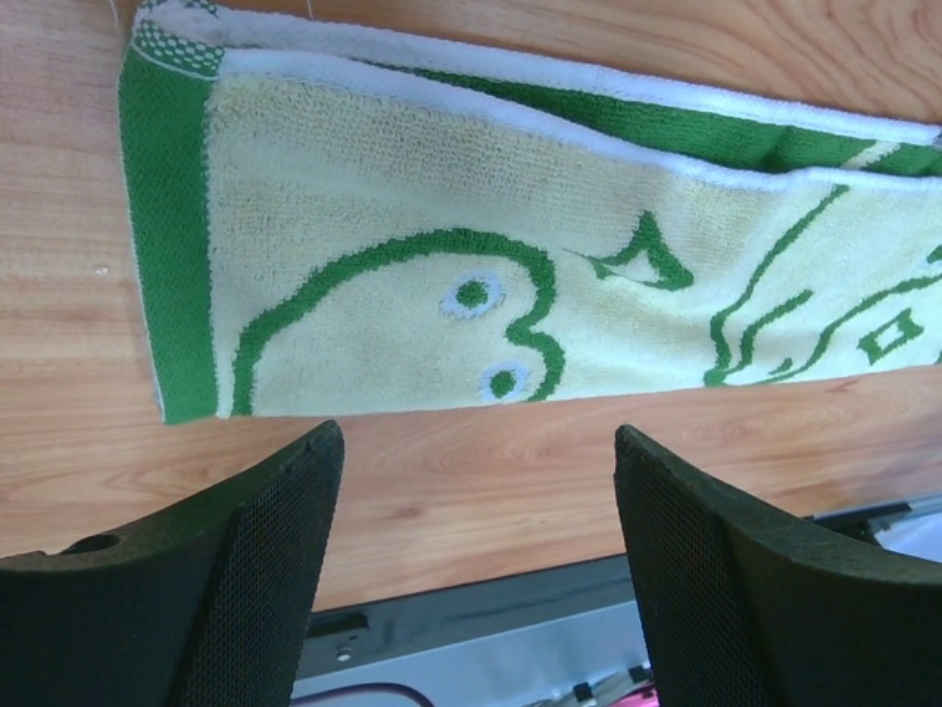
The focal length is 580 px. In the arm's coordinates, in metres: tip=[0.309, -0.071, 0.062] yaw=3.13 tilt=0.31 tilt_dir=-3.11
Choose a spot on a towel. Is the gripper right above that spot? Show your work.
Towel: at (384, 220)
Where the gripper would land: (431, 314)
Gap right in the picture ≈ -0.010 m
Gap up in the picture ≈ 0.038 m
Picture right, in the arm's axes = (cos(yaw), sin(yaw)) = (cos(3.13), sin(3.13)) = (-1.000, 0.012)
Picture up, in the arm's axes = (-sin(yaw), cos(yaw)) = (-0.012, -1.000)
Move = gap right * picture right + gap up * picture up = -0.010 * (-1.000, 0.012) + 0.038 * (-0.012, -1.000) = (0.010, -0.038) m
New position = tip + move = (0.309, -0.071) + (0.010, -0.038) = (0.319, -0.109) m
Distance to move = sqrt(0.010^2 + (-0.038)^2) = 0.039 m
Lined up (within 0.02 m)? 0.039 >= 0.02, so no
